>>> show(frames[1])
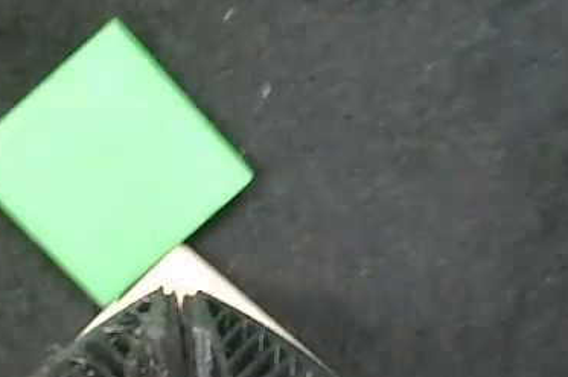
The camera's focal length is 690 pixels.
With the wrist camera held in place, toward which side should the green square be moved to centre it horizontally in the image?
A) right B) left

A

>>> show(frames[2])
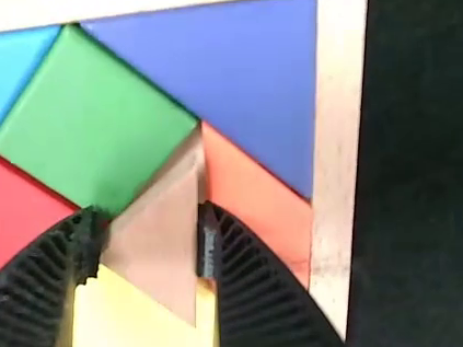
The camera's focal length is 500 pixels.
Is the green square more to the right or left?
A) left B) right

A

